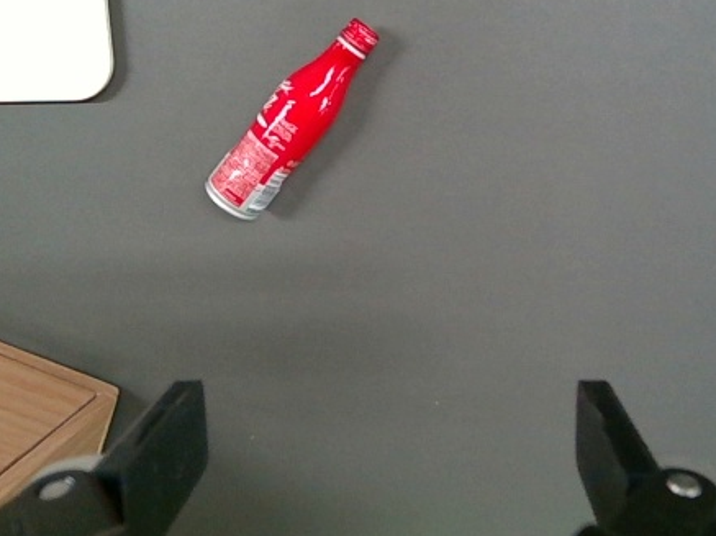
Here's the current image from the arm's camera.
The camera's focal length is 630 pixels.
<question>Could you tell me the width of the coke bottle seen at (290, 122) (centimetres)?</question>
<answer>5.3 centimetres.</answer>
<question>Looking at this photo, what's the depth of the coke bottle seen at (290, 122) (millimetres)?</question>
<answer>501 millimetres.</answer>
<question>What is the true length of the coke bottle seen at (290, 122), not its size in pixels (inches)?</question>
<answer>7.5 inches.</answer>
